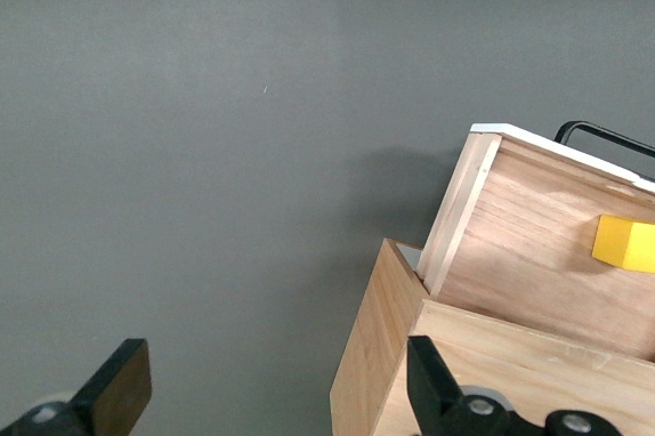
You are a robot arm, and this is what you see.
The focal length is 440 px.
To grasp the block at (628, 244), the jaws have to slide right.
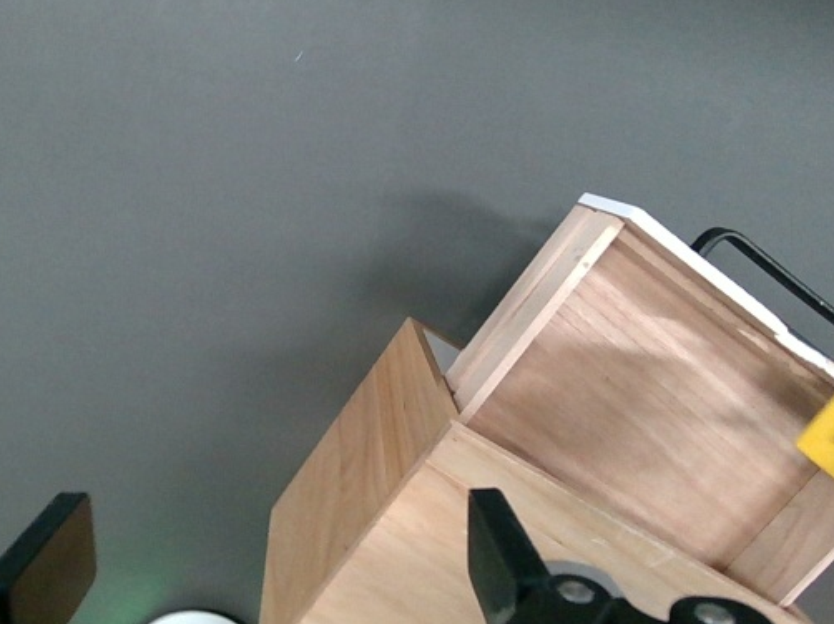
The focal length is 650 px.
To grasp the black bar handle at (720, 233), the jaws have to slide right.
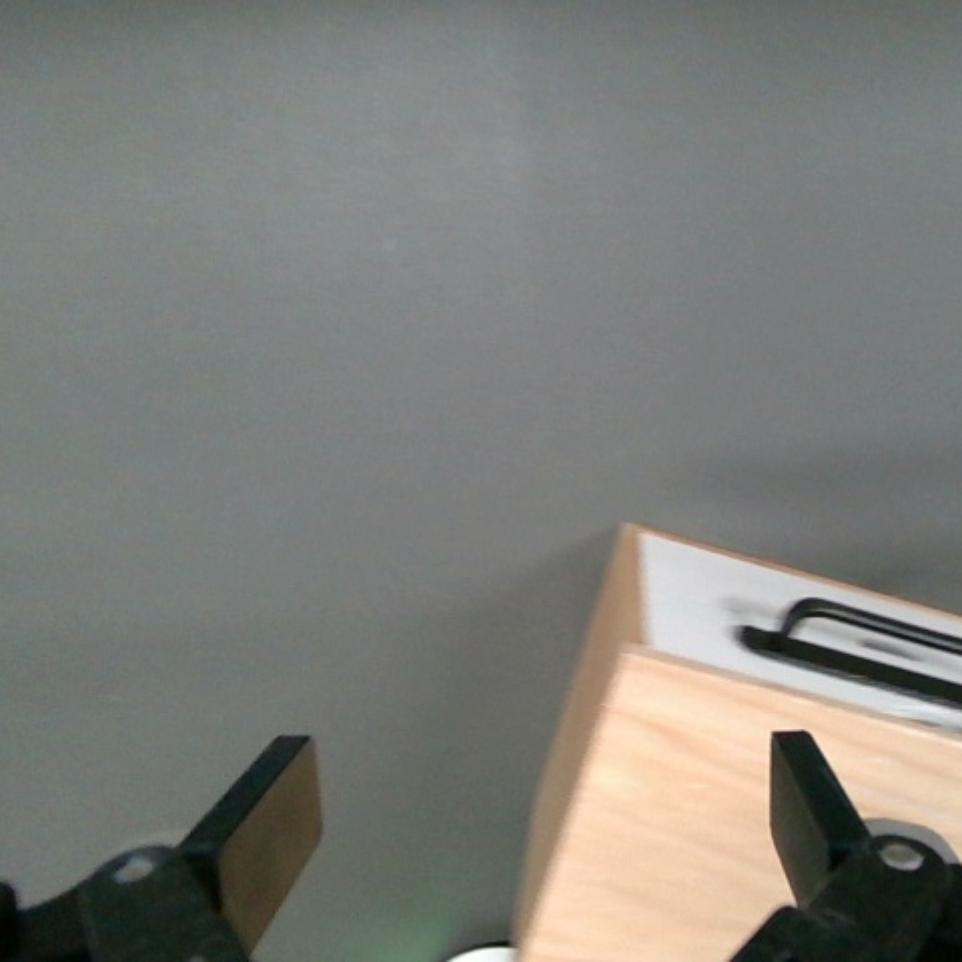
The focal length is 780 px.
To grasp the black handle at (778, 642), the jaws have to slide right.
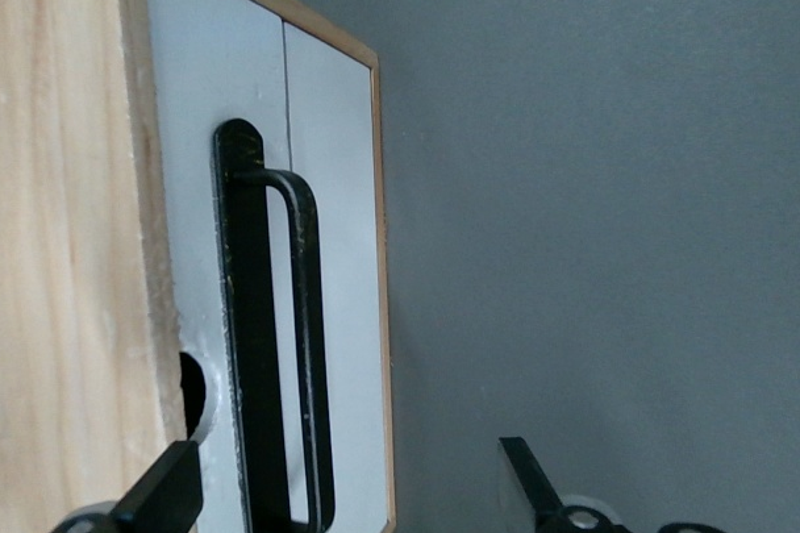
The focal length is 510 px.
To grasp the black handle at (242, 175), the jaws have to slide left.
